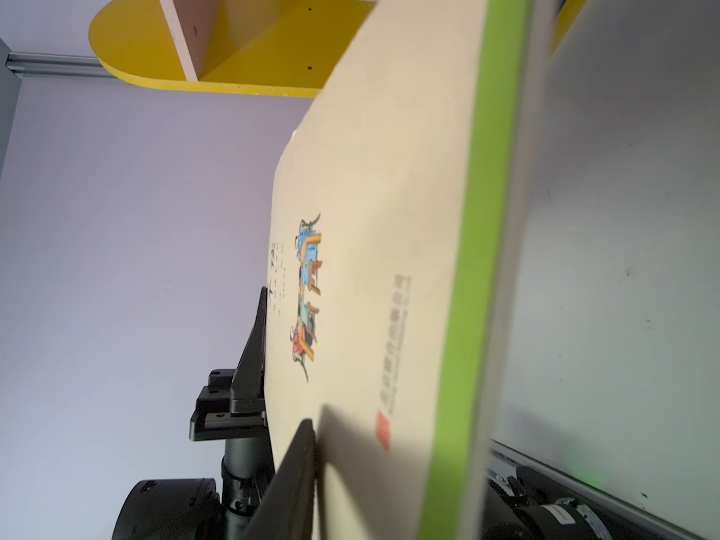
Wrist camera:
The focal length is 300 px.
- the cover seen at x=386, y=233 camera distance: 6 centimeters
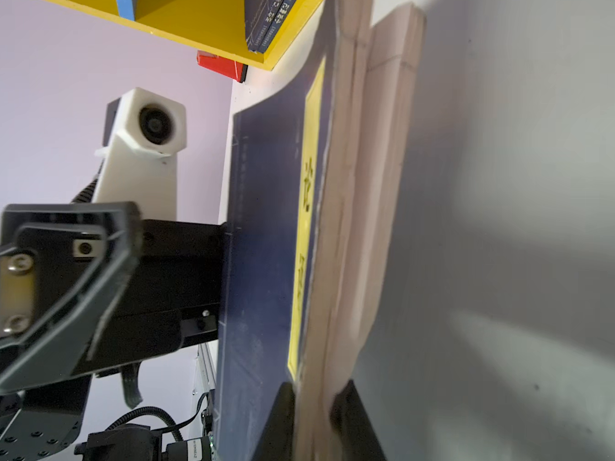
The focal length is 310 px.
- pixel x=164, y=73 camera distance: 56 centimeters
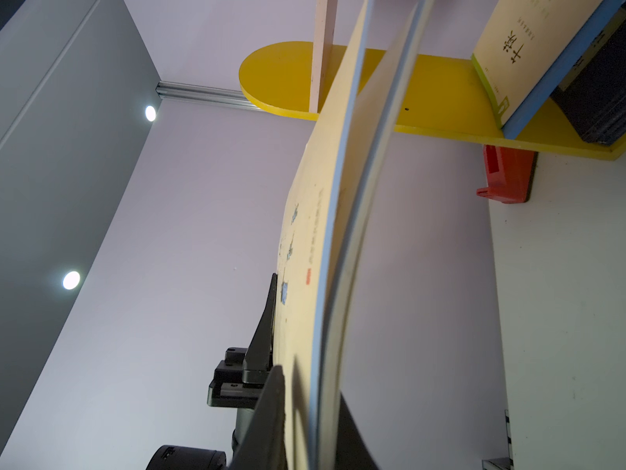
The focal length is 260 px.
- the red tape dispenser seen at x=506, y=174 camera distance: 51 centimeters
